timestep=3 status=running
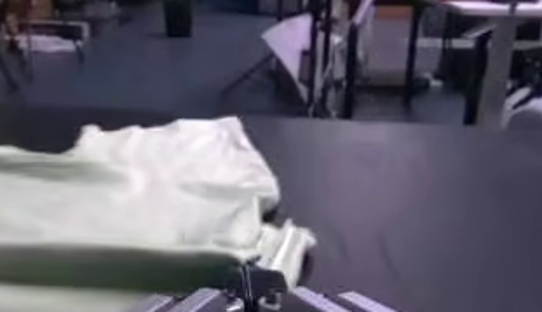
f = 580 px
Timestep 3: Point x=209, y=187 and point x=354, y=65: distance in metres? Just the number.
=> 1.86
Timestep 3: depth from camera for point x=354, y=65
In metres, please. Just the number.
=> 2.25
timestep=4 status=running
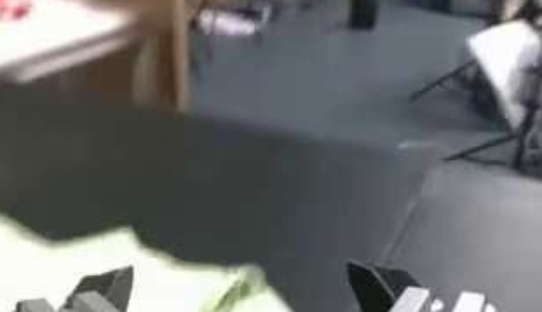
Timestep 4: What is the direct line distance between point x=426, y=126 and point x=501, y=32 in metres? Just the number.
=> 0.70
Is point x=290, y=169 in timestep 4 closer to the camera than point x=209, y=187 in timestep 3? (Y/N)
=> N
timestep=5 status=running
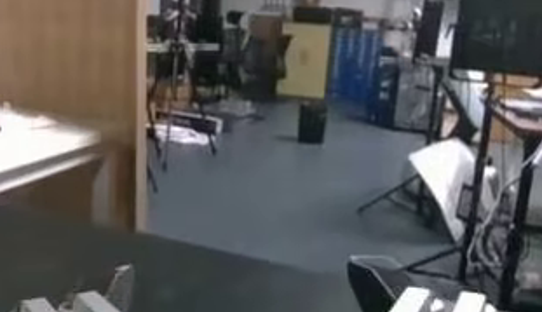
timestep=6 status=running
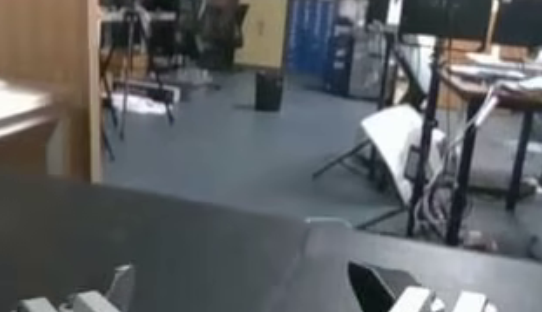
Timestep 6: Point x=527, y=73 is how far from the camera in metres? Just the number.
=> 2.70
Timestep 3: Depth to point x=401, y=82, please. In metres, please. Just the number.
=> 3.78
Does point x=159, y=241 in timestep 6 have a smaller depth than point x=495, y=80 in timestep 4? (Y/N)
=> Y
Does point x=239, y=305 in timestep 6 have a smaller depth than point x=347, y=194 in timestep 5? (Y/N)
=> Y
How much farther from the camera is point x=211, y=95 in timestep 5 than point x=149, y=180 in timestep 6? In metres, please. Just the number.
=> 3.46
